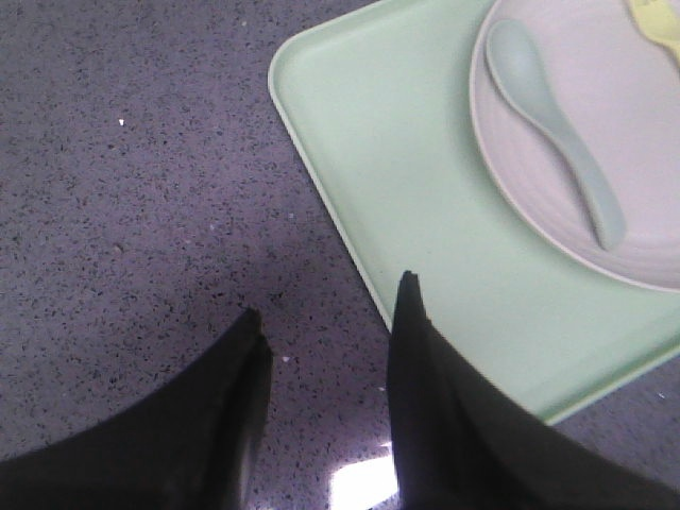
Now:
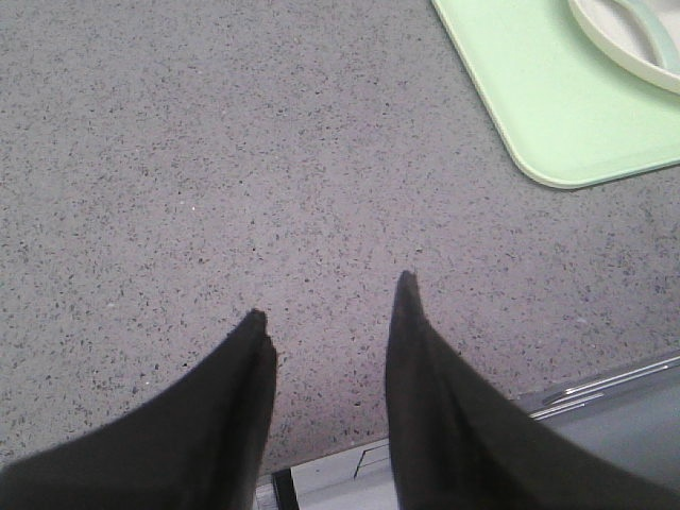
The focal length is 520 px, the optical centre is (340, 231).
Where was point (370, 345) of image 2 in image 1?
out of view
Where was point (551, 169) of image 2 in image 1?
hidden
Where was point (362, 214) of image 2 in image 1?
out of view
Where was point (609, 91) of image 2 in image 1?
[537, 273]
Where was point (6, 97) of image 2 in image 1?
out of view
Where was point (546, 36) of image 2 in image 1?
[452, 192]
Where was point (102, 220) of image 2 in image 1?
out of view
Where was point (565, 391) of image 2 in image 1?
out of view
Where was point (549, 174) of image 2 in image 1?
hidden
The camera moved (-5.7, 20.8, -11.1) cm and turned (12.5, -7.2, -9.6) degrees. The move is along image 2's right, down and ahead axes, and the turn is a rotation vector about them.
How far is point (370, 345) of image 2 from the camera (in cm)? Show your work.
Match in image 1: out of view, so can't triangulate
Depth ≈ 29.7 cm
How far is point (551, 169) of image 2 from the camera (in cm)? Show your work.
Match in image 1: hidden, so can't triangulate
Depth ≈ 34.9 cm
